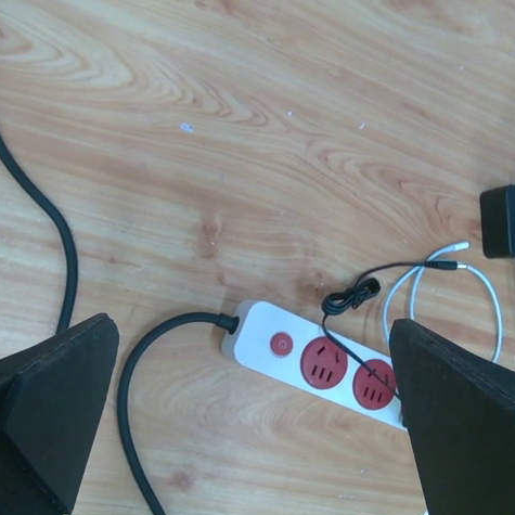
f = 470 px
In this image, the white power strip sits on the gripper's right.
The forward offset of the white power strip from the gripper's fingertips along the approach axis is 8.1cm.
